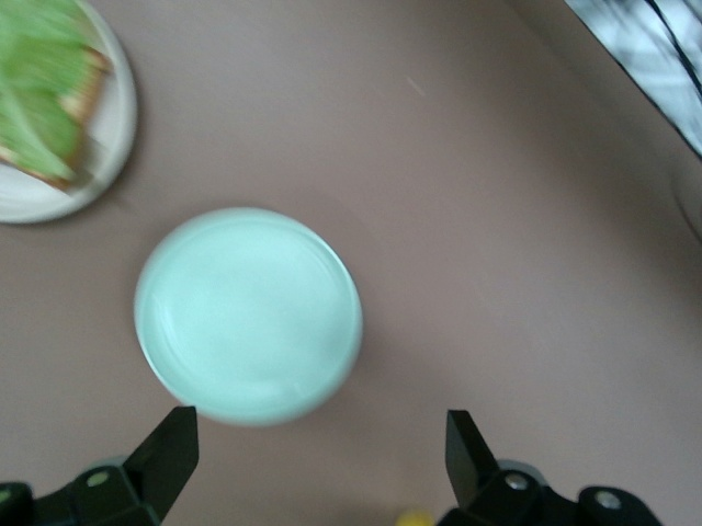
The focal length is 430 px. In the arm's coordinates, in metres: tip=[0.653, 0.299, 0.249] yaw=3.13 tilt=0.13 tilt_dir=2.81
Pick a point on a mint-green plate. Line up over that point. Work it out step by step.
Mint-green plate: at (247, 312)
Where the gripper would land: (307, 286)
Gap right in the image ≈ -0.058 m
Gap up in the image ≈ -0.024 m
Image right, in the arm's axes = (cos(yaw), sin(yaw)) = (cos(3.13), sin(3.13)) = (-1.000, 0.012)
Image up, in the arm's axes = (-sin(yaw), cos(yaw)) = (-0.012, -1.000)
Move = gap right * image right + gap up * image up = -0.058 * (-1.000, 0.012) + (-0.024) * (-0.012, -1.000) = (0.058, 0.023) m
Target = tip + move = (0.653, 0.299) + (0.058, 0.023) = (0.711, 0.322) m
Distance to move = sqrt(0.058^2 + 0.023^2) = 0.062 m
Lined up already (within 0.02 m)? 0.062 >= 0.02, so no
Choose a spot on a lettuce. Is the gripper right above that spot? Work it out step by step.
Lettuce: at (38, 104)
Where the gripper would land: (307, 286)
Gap right in the image ≈ -0.202 m
Gap up in the image ≈ 0.159 m
Image right, in the arm's axes = (cos(yaw), sin(yaw)) = (cos(3.13), sin(3.13)) = (-1.000, 0.012)
Image up, in the arm's axes = (-sin(yaw), cos(yaw)) = (-0.012, -1.000)
Move = gap right * image right + gap up * image up = -0.202 * (-1.000, 0.012) + 0.159 * (-0.012, -1.000) = (0.200, -0.161) m
Target = tip + move = (0.653, 0.299) + (0.200, -0.161) = (0.853, 0.138) m
Distance to move = sqrt(0.200^2 + (-0.161)^2) = 0.257 m
Lined up (within 0.02 m)? 0.257 >= 0.02, so no
